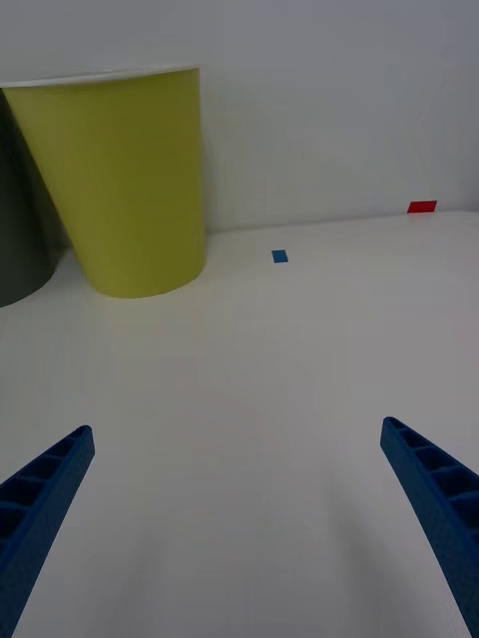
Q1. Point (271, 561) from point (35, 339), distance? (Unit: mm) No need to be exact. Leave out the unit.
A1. 342

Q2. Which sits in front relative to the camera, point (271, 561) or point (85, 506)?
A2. point (271, 561)

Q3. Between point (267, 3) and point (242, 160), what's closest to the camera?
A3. point (267, 3)

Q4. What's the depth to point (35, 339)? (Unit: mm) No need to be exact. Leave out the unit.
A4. 433

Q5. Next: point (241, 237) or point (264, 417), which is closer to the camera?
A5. point (264, 417)

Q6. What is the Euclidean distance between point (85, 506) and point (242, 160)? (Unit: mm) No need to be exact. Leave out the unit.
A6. 476

